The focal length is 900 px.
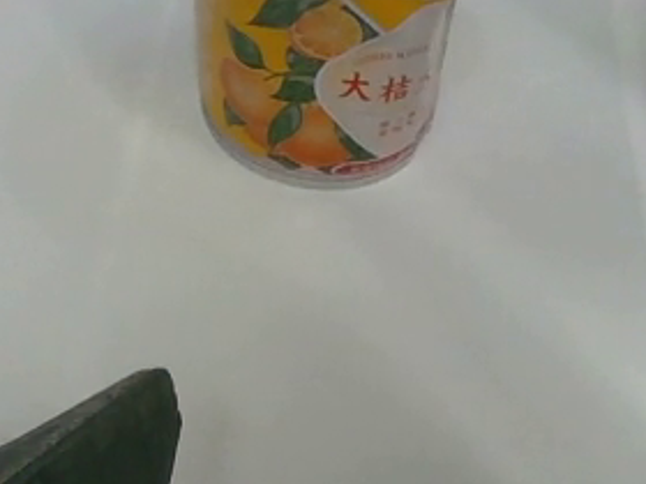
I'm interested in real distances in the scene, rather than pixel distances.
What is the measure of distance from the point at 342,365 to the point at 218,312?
31 mm

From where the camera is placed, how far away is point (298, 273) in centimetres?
21.8

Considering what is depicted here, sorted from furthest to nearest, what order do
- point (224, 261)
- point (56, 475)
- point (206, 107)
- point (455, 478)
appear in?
point (206, 107) > point (224, 261) > point (455, 478) > point (56, 475)

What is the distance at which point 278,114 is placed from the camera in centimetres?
22.1

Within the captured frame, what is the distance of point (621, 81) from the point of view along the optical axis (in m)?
0.266

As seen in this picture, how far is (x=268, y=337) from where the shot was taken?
0.206 metres

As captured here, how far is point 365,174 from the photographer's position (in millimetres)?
234

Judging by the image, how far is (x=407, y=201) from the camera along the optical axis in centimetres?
23.3

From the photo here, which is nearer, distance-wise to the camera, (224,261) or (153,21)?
(224,261)

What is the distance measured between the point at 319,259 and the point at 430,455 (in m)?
0.056

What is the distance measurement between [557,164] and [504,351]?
64 millimetres

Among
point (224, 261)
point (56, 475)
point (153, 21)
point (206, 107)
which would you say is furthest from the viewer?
point (153, 21)

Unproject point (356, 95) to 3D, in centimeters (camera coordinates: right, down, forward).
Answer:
(0.8, -3.4, 21.4)

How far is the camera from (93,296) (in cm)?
21.0

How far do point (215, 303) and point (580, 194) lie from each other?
10.1 cm

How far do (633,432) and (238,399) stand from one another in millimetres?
89

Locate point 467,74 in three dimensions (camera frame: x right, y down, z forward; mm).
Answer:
(43, -49, 263)

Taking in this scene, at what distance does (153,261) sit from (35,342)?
32 mm

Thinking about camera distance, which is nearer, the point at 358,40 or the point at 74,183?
the point at 358,40

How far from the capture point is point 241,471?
7.33 inches

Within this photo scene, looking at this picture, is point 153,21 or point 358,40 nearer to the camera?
point 358,40

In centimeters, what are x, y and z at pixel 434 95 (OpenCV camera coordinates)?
(3.0, -3.8, 23.6)

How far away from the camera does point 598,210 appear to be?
235mm
